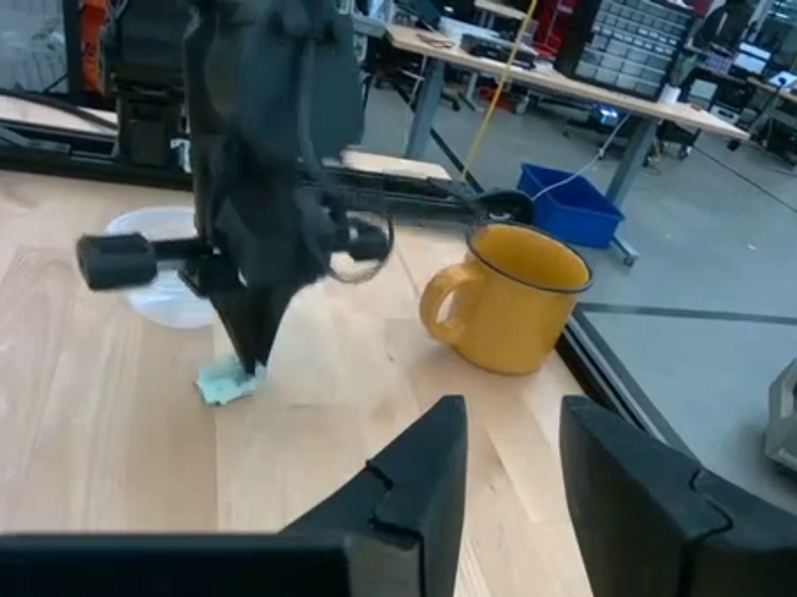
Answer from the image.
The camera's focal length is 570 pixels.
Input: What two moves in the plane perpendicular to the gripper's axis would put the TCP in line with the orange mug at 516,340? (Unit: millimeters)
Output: Right: 38 millimeters, down: 123 millimeters
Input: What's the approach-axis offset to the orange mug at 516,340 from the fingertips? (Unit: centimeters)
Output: Around 33.0 centimeters
